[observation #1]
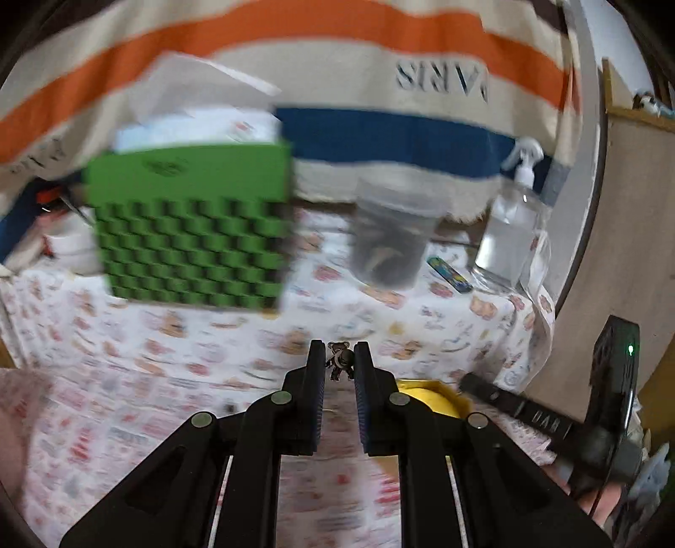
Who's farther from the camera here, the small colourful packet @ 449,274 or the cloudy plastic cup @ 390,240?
small colourful packet
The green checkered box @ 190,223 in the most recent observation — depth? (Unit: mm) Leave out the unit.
161
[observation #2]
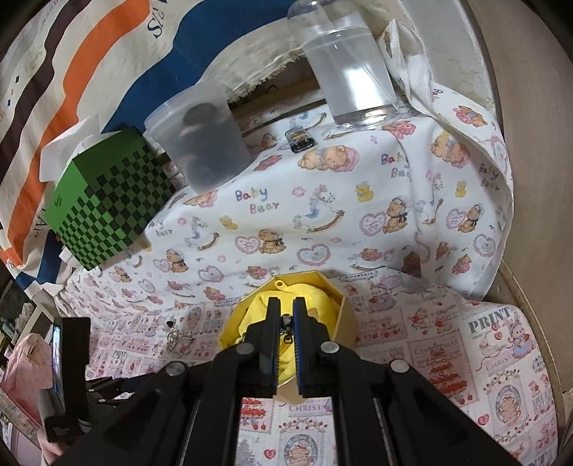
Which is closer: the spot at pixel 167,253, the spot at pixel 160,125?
spot at pixel 160,125
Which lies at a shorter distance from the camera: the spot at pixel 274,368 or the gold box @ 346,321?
spot at pixel 274,368
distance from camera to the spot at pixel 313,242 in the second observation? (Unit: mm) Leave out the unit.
230
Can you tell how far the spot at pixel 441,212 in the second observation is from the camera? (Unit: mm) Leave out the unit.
186
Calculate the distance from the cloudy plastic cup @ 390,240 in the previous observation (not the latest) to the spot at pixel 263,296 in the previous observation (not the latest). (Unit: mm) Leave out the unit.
128
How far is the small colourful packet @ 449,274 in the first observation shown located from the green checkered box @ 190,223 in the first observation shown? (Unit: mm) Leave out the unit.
287
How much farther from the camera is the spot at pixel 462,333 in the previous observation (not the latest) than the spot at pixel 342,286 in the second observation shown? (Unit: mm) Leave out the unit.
39
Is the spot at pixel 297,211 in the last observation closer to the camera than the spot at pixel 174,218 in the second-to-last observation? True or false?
false
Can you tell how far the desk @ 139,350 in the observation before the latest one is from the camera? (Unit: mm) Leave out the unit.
238
